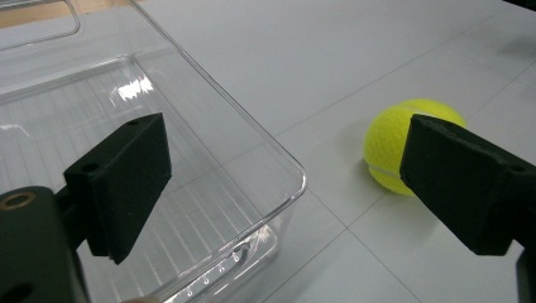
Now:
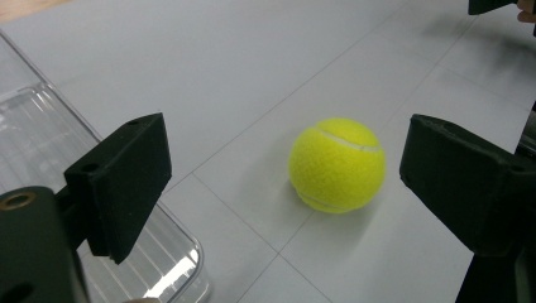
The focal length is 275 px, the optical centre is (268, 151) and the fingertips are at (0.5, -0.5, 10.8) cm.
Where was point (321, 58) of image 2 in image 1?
[391, 62]
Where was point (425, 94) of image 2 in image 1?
[502, 105]
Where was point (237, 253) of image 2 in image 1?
[305, 220]
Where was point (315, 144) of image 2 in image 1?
[400, 117]
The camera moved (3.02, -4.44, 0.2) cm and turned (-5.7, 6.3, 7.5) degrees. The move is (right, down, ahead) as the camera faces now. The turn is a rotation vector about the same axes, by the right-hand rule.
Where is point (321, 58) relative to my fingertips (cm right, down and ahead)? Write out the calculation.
In image 1: (391, 62)
Lens distortion: small
Without the rotation = (391, 62) rotated by (5.7, -6.3, -7.5) degrees = (346, 21)
Disparity in y = 21 - 58 = -37 px
Pixels from centre = 21 - 151 = -130 px
Depth = (focal length · move down - pixels from centre · move ahead) / disparity = (275 · (-4.44) - (-130) · 0.2) / (-37) = (-1221 - (-26)) / (-37) = -1195 / (-37) = 32.3 cm
Right of the camera = (x - centre x) · depth / focal length = (321 - 268) · 32.3 / 275 = 6.2 cm
Down from the camera = (y - centre y) · depth / focal length = (58 - 151) · 32.3 / 275 = -10.9 cm
From the fingertips = (right, down, depth) - fingertips = (6.2, -10.9, 32.3) - (0.5, -0.5, 10.8) = (5.7, -10.4, 21.5) cm
Is that point where the fingertips would close? no
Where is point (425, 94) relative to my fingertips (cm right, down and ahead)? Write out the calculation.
In image 1: (502, 105)
Lens distortion: small
Without the rotation = (502, 105) rotated by (5.7, -6.3, -7.5) degrees = (450, 54)
Disparity in y = 54 - 94 = -40 px
Pixels from centre = 54 - 151 = -97 px
Depth = (focal length · move down - pixels from centre · move ahead) / disparity = (275 · (-4.44) - (-97) · 0.2) / (-40) = (-1221 - (-19.4)) / (-40) = -1201.6 / (-40) = 30.0 cm
Right of the camera ≈ 17.3 cm
Down from the camera ≈ -6.3 cm
From the fingertips = (right, down, depth) - fingertips = (17.3, -6.3, 30.0) - (0.5, -0.5, 10.8) = (16.8, -5.8, 19.2) cm
Is that point where the fingertips would close? no
